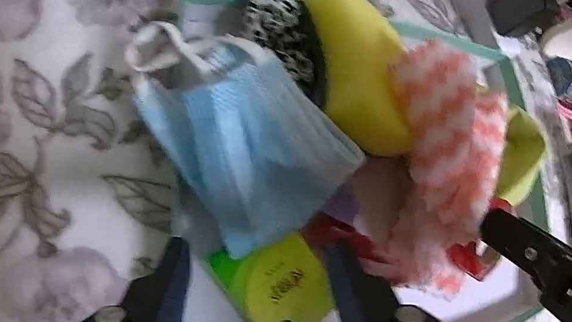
With x counting up from the image's left edge, would assigning the yellow sponge seen at <361, 45>'s x to the blue face mask seen at <243, 135> by mistake give an x that is too small or too large?
too large
Turning the photo upside down by spinning it 180 degrees, on which side would the orange-and-white zigzag cloth seen at <456, 119> appear, left or right?
left
Which side edge of the frame is the orange-and-white zigzag cloth seen at <456, 119> closest to: right or left?
right
If a bug swapped left and right in a detector, which object would it wrongly call the left one, the blue face mask seen at <243, 135> or the yellow sponge seen at <361, 45>?
the yellow sponge
